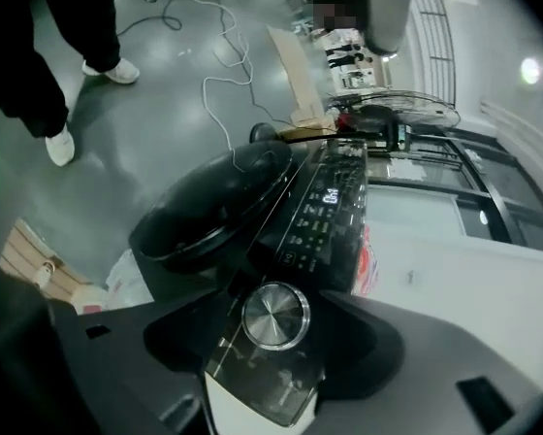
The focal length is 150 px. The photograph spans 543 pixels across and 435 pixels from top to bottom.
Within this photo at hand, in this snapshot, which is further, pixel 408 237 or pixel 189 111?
pixel 408 237

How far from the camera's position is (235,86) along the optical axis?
2.398ft

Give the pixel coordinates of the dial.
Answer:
[276,316]

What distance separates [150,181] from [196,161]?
0.741ft

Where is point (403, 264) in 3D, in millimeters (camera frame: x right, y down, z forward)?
(796, 281, 677)

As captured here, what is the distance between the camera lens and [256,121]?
0.907m

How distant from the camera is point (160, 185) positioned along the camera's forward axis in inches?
20.44

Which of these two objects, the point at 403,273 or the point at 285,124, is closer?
the point at 403,273

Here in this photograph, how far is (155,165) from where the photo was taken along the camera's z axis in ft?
1.634

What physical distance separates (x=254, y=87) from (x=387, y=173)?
6.130ft

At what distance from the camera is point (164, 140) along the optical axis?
0.510 metres

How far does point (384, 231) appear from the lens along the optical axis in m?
0.867

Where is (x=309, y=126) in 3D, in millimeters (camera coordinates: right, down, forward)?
(324, -774, 1113)

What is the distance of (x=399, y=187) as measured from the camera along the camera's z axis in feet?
4.654

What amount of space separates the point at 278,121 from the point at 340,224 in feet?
4.000

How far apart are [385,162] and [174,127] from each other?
2.488 m

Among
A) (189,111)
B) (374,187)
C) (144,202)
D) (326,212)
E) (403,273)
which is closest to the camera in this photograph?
(326,212)

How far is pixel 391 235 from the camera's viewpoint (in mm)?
828
